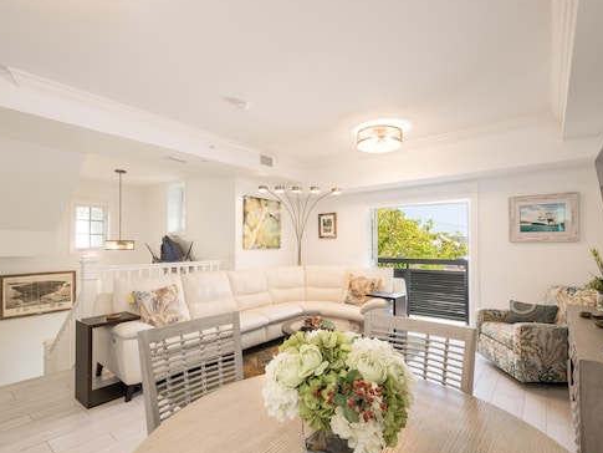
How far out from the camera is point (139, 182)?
20.8 feet

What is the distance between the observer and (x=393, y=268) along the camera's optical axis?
16.4ft

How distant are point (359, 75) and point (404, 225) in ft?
9.73

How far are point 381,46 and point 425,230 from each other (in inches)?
126

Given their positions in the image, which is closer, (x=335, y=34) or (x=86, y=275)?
(x=335, y=34)

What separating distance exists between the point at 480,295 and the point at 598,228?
136 cm

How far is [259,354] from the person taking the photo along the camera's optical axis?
3756mm

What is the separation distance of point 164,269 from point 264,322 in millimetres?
1817

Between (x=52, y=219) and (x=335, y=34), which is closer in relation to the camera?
(x=335, y=34)

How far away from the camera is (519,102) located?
3.09 m

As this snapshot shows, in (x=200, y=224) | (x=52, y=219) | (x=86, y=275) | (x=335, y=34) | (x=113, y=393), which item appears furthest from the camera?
(x=200, y=224)

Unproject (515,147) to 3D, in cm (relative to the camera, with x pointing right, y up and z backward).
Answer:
(227, 83, -355)

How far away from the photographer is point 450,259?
15.0 ft

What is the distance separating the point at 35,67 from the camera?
2.46m

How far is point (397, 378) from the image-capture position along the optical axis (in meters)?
0.80

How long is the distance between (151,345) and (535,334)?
9.70 ft

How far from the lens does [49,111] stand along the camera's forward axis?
106 inches

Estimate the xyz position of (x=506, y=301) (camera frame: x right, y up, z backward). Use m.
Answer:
(2.44, -0.90, -3.92)

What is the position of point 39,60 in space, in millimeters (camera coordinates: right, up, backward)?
(-1866, 1175, -2370)

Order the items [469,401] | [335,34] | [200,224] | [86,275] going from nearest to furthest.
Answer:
[469,401]
[335,34]
[86,275]
[200,224]

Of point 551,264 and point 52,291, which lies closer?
point 551,264

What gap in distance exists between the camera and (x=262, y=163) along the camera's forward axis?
4625mm

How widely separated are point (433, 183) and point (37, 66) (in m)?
4.28
